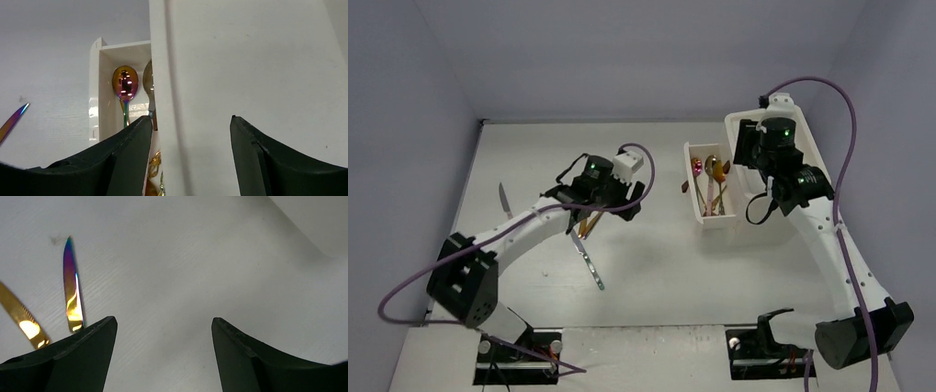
fingertips → the gold spoon at [147, 73] (millimetres): 218
required lateral move for the glossy purple-pink spoon at [124, 81]: left
fingertips to the glossy purple-pink spoon at [124, 81] along approach axis (millimetres): 157
